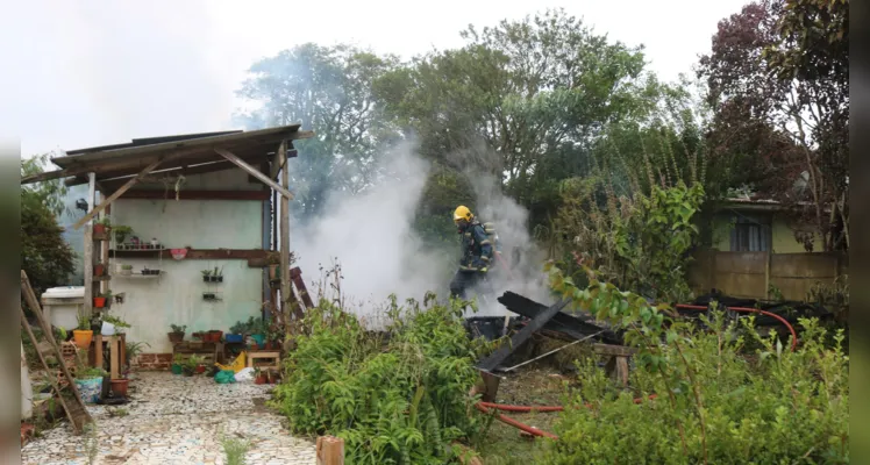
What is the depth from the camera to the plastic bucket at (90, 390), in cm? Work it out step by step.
Edge pixels: (74, 380), (103, 380)
Physical size parallel to the image plane ≈ 31.3 cm
Size in pixels = 103 − 74 = 29 px
Focal length ≈ 680 px
Distance from the camera = focal length × physical size ÷ size in pixels = 680 × 31.3 ÷ 29 = 733.9 cm
